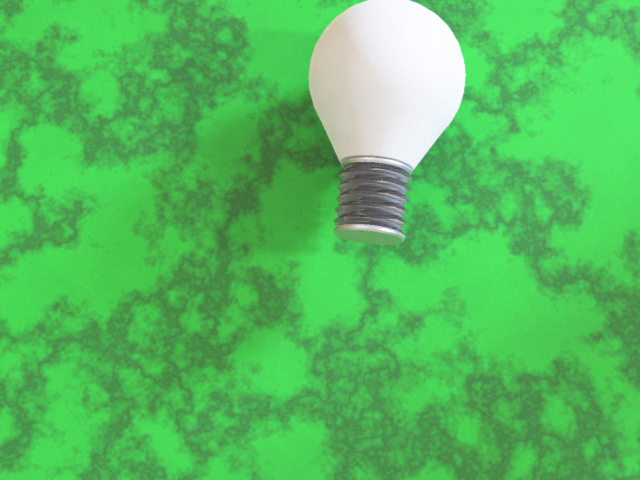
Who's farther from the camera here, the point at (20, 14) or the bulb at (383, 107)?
The point at (20, 14).
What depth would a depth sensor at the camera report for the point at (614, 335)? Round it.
35cm.
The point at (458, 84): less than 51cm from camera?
Yes.
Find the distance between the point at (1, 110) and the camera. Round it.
37cm.
